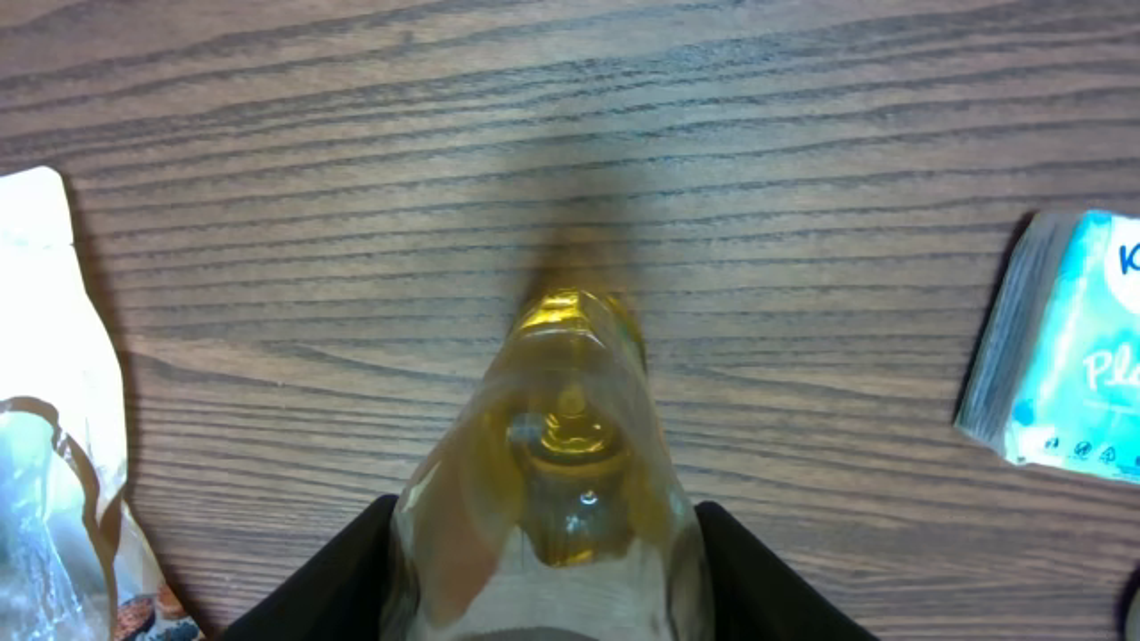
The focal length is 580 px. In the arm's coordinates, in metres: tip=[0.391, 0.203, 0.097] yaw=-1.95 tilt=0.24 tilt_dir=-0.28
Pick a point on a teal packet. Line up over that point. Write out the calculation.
Teal packet: at (1051, 399)
Spot straight below the gripper: (573, 361)
Error right in the picture ≈ 0.137 m
Error up in the picture ≈ -0.001 m
Picture right, in the arm's axes = (cos(yaw), sin(yaw)) = (cos(-1.95), sin(-1.95)) = (-0.370, -0.929)
Picture up, in the arm's axes = (-sin(yaw), cos(yaw)) = (0.929, -0.370)
Move = error right × picture right + error up × picture up = 0.137 × (-0.370, -0.929) + (-0.001) × (0.929, -0.370) = (-0.052, -0.127) m
Target = tip + move = (0.391, 0.203) + (-0.052, -0.127) = (0.339, 0.076) m
Distance to move = √((-0.052)² + (-0.127)²) = 0.137 m
Lined up before the move (within 0.02 m)? 0.137 ≥ 0.02, so no
